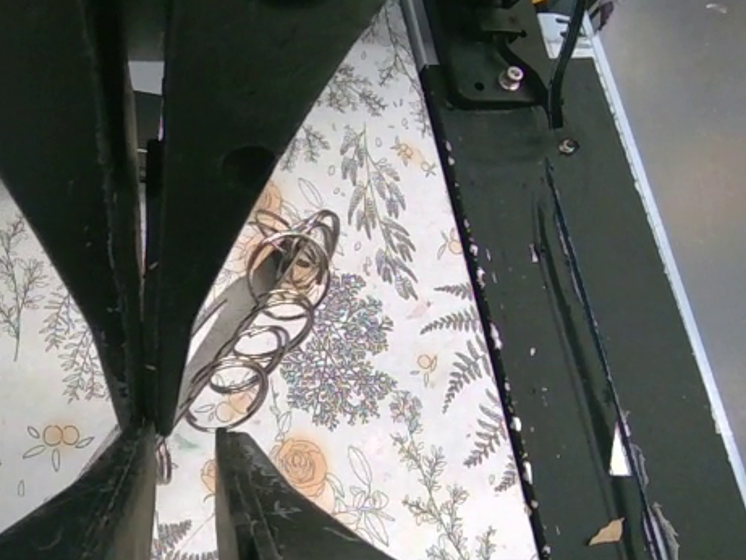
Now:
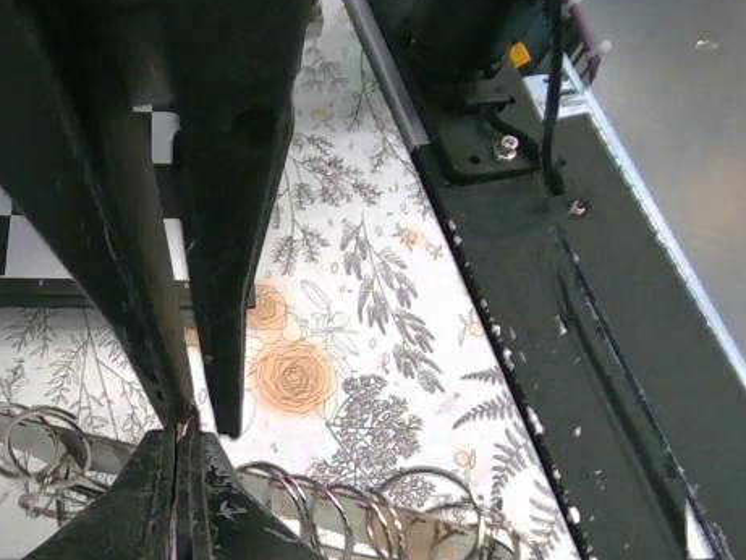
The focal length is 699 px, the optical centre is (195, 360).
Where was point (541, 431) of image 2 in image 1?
[499, 346]
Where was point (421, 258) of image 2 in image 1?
[414, 173]
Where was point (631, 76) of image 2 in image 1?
[638, 28]
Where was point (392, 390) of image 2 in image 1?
[369, 291]
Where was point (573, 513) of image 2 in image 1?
[516, 422]
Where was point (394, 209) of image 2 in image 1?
[395, 123]
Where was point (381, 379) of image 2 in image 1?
[360, 280]
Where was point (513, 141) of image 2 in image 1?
[518, 73]
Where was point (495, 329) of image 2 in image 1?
[473, 249]
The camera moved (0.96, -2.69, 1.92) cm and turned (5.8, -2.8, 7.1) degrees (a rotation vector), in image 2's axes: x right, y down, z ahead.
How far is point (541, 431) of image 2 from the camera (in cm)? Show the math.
In image 1: (499, 346)
Lens distortion: small
With the camera's turn undone = (499, 346) rotated by (-5.8, 2.8, -7.1) degrees = (541, 377)
Disparity in y = 377 − 431 = -54 px
Pixels from centre = 377 − 360 = 17 px
Depth = (focal length × move down − pixels from centre × move ahead) ÷ disparity = (699 × (-2.69) − 17 × 1.92) ÷ (-54) = (-1880.31 − 32.64) ÷ (-54) = -1912.95 ÷ (-54) = 35.4 cm
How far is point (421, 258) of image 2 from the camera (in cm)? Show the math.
In image 1: (414, 173)
Lens distortion: small
With the camera's turn undone = (414, 173) rotated by (-5.8, 2.8, -7.1) degrees = (426, 217)
Disparity in y = 217 − 258 = -41 px
Pixels from centre = 217 − 360 = -143 px
Depth = (focal length × move down − pixels from centre × move ahead) ÷ disparity = (699 × (-2.69) − (-143) × 1.92) ÷ (-41) = (-1880.31 − (-274.56)) ÷ (-41) = -1605.75 ÷ (-41) = 39.2 cm
